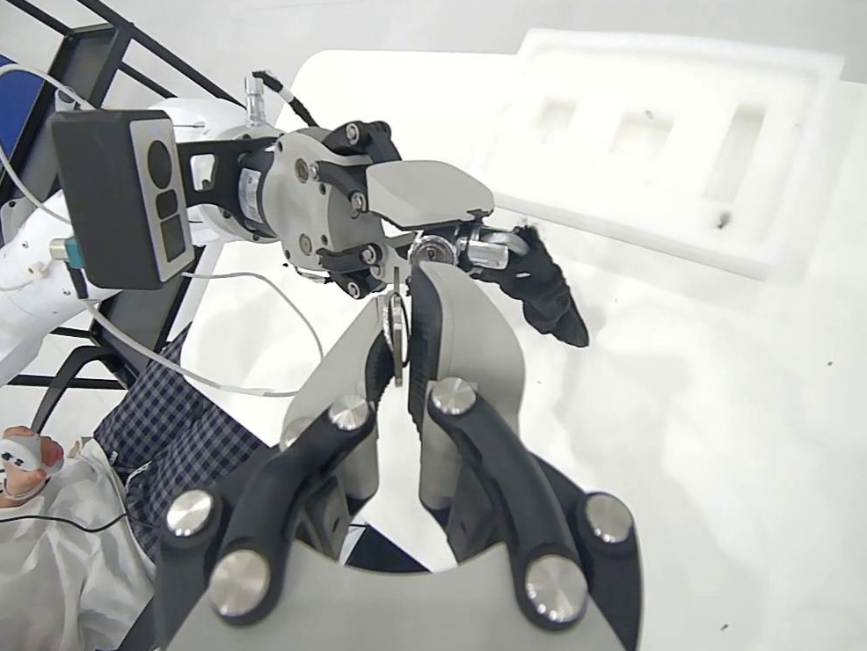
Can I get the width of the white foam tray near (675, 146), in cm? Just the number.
29.9
